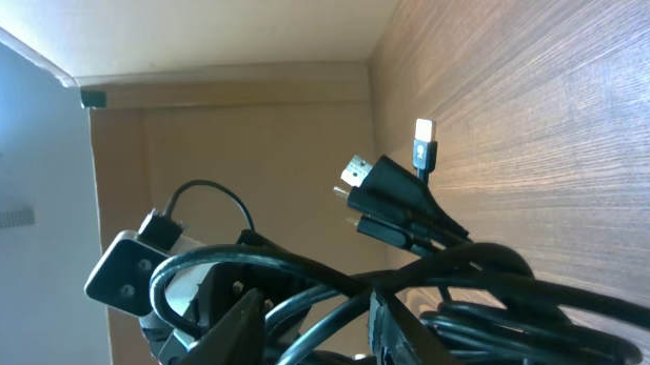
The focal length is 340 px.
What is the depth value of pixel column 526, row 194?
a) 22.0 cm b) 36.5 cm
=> b)
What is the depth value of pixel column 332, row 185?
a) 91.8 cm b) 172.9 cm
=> a)
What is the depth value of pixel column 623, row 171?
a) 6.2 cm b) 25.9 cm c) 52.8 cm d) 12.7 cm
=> b)
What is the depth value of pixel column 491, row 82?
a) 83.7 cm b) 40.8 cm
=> b)
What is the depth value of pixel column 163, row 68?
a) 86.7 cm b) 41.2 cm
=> a)
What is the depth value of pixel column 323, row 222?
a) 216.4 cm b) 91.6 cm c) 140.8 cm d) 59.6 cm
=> b)
